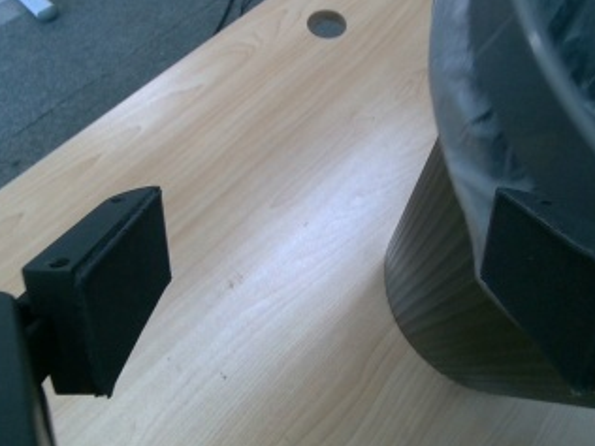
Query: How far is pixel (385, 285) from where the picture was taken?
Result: Roughly 0.374 metres
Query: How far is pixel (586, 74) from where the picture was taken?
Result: Roughly 0.257 metres
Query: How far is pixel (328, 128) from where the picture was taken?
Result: Roughly 0.445 metres
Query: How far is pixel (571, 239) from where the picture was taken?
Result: Roughly 0.073 metres
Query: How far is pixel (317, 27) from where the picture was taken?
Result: Roughly 0.510 metres
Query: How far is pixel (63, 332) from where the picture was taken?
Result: Roughly 0.070 metres
